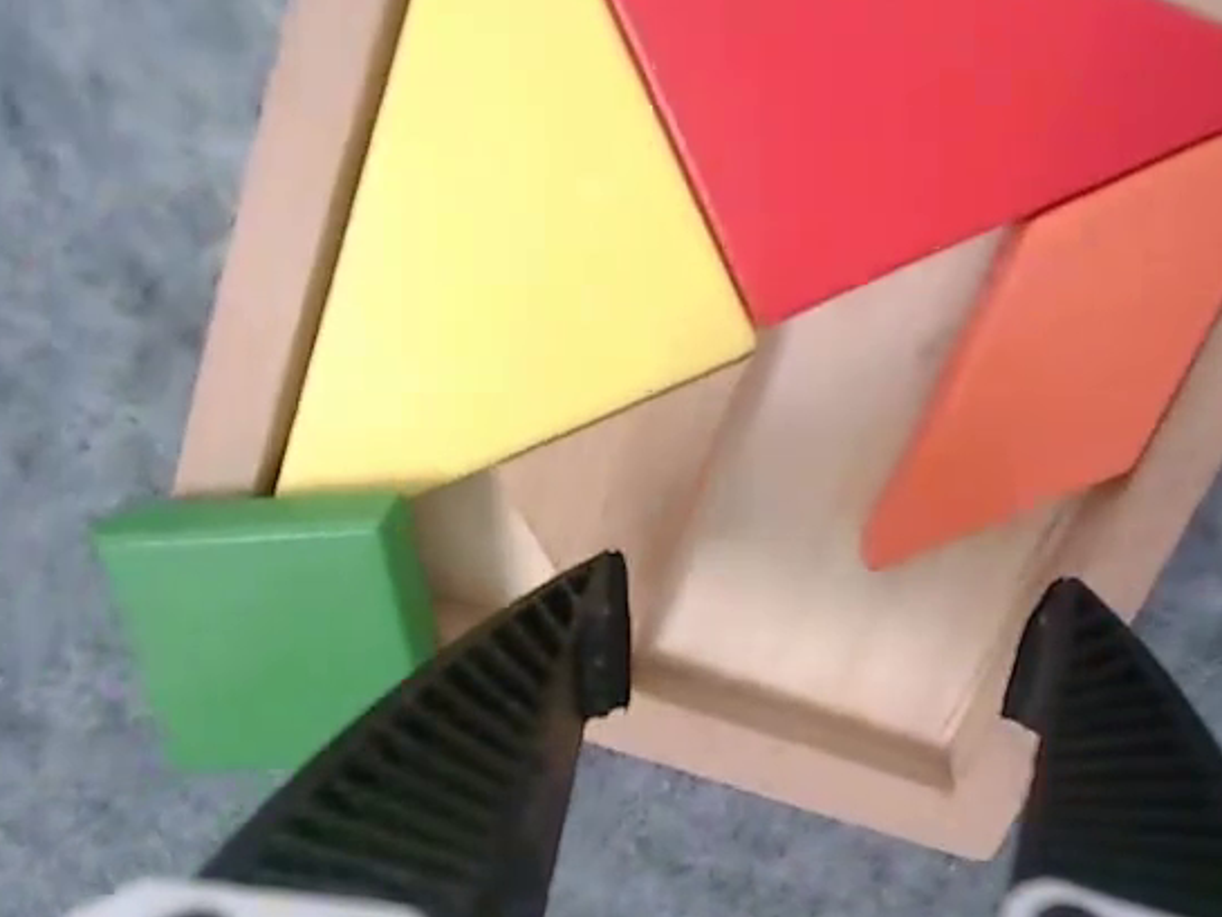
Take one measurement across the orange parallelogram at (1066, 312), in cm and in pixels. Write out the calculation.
Physical size: about 2.7 cm
Endpoints: (991, 271), (1185, 377)
Apparent size = sqrt((1185 - 991)^2 + (377 - 271)^2) = 221 px
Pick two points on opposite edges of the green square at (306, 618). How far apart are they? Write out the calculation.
Physical size: about 3.5 cm
Endpoints: (135, 657), (428, 591)
Apparent size = sqrt((428 - 135)^2 + (657 - 591)^2) = 300 px
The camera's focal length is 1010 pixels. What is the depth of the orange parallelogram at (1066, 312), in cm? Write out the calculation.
Depth = focal length * physical size / apparent size = 1010 * 2.7 / 221 = 12.3 cm
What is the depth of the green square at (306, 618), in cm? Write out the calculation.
Depth = focal length * physical size / apparent size = 1010 * 3.5 / 300 = 11.8 cm
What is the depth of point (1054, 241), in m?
0.117
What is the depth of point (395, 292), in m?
0.120
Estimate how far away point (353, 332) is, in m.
0.122
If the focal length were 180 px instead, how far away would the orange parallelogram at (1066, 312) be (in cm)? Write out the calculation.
Depth = focal length * physical size / apparent size = 180 * 2.7 / 221 = 2.2 cm
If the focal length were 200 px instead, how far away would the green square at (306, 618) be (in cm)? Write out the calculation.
Depth = focal length * physical size / apparent size = 200 * 3.5 / 300 = 2.3 cm
